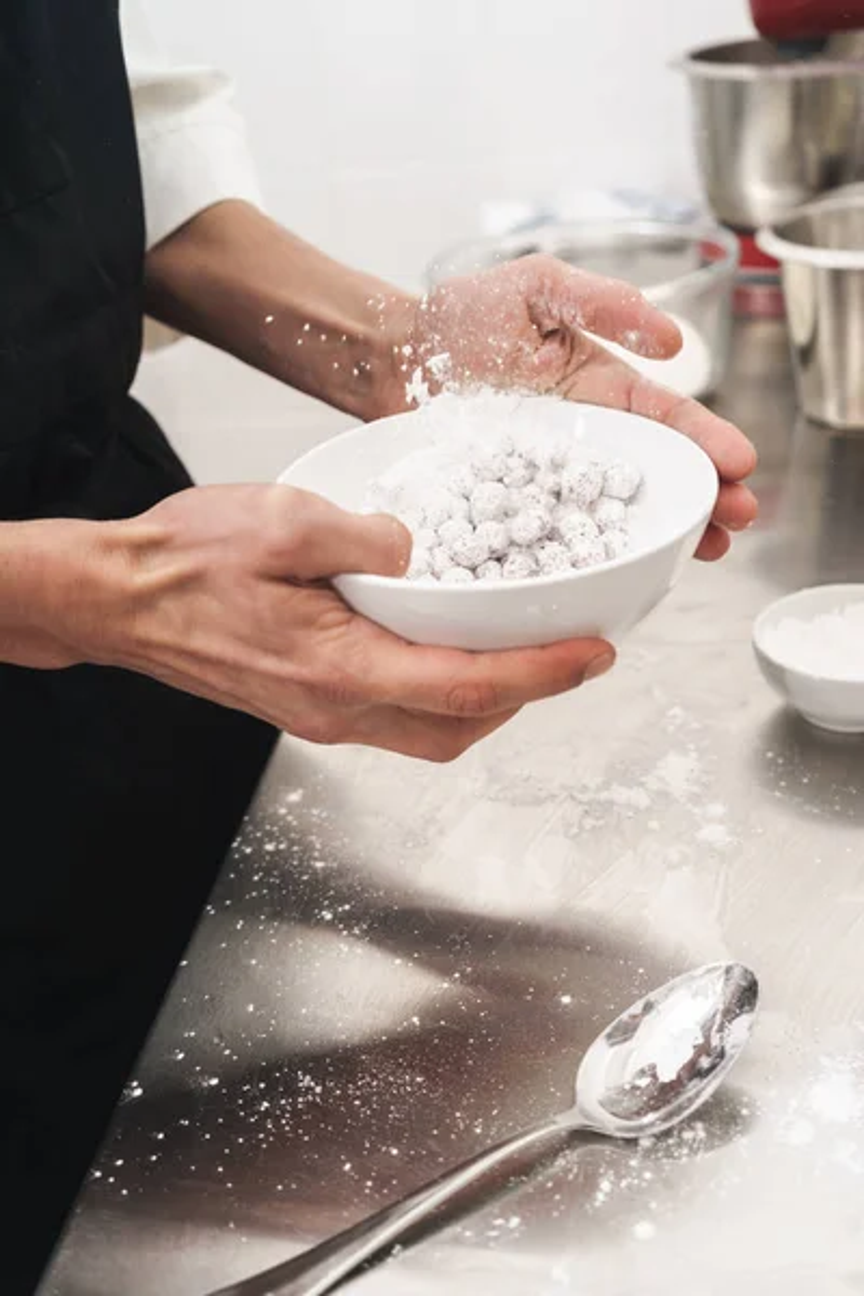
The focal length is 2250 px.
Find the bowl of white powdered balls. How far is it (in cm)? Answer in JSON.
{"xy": [519, 517], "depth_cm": 84.2}
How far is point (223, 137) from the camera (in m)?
1.088
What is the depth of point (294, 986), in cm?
81.3
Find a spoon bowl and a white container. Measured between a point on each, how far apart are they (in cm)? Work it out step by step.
Spoon bowl: at (668, 1053), depth ≈ 73.9 cm
White container: at (536, 597), depth ≈ 76.2 cm
Difference across the image ≈ 15.6 cm
Depth difference = 76.2 − 73.9 = 2.3 cm
Straight-line distance = √(difference across the image² + depth difference²) = √(15.6² + 2.3²) = 15.8 cm
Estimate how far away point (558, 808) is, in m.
0.889
